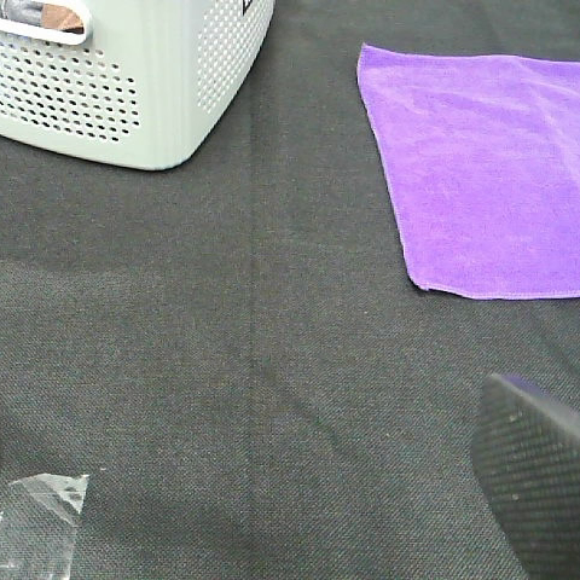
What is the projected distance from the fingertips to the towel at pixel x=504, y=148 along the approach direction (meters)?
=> 0.389 m in the pointing direction.
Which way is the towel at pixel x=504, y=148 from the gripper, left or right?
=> Hmm, right.
